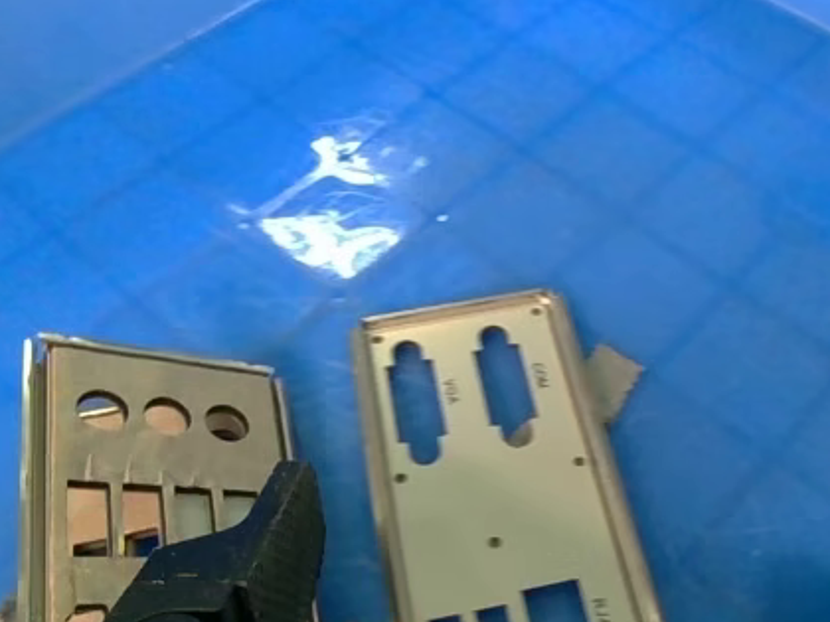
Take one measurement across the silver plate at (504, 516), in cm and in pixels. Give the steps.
Real size ≈ 4.7 cm
Edges: (393, 595), (643, 558)
Size in the image = √((643 − 393)² + (595 − 558)²) = 253 px
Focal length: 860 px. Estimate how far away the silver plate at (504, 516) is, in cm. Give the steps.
Depth = focal length × real size / size in the image = 860 × 4.7 / 253 = 16.0 cm
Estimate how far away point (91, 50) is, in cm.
21.7
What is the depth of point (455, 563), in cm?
16.0
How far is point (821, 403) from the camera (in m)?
0.184
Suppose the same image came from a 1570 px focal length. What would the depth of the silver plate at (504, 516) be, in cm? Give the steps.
Depth = focal length × real size / size in the image = 1570 × 4.7 / 253 = 29.2 cm
